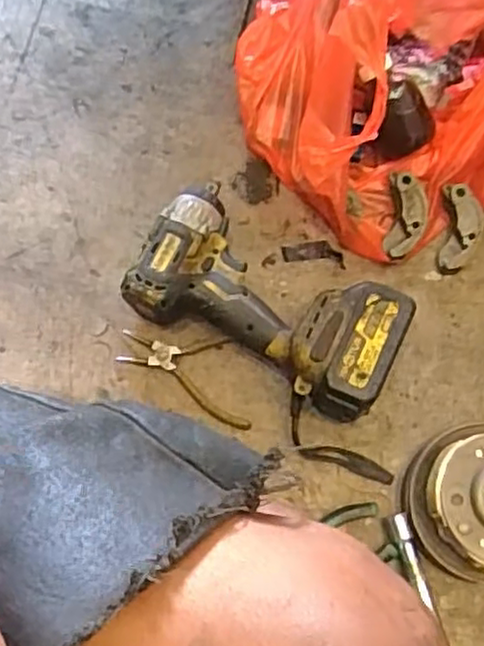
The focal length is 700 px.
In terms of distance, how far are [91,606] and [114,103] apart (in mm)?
652

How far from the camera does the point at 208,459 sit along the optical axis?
0.987ft

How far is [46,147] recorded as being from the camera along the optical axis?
2.484 feet

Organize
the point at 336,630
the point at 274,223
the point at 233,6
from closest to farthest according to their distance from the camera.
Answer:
the point at 336,630 → the point at 274,223 → the point at 233,6

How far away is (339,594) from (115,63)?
688 millimetres

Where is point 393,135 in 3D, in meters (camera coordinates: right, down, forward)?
(0.153, -0.187, 0.741)

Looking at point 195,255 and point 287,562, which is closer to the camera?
point 287,562

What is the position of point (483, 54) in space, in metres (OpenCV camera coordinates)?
(0.258, -0.284, 0.800)

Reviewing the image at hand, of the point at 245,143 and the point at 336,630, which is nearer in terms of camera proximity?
the point at 336,630

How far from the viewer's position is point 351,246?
0.732 metres

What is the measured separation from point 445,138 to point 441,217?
78 millimetres

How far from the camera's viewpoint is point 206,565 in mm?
252

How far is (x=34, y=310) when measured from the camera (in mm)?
701

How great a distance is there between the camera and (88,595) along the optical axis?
23.6cm

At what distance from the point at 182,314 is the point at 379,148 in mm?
269

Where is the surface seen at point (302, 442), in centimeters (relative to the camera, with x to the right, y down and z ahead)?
(5.9, 11.7, 67.9)

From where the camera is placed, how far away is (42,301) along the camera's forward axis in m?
0.704

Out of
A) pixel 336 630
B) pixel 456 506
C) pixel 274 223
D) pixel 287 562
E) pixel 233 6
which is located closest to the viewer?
pixel 336 630

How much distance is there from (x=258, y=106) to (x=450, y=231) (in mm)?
238

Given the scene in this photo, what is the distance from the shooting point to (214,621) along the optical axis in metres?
0.235

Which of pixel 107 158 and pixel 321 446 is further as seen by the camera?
pixel 107 158

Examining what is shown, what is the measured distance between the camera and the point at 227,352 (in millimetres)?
697

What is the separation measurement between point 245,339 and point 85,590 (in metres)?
0.439
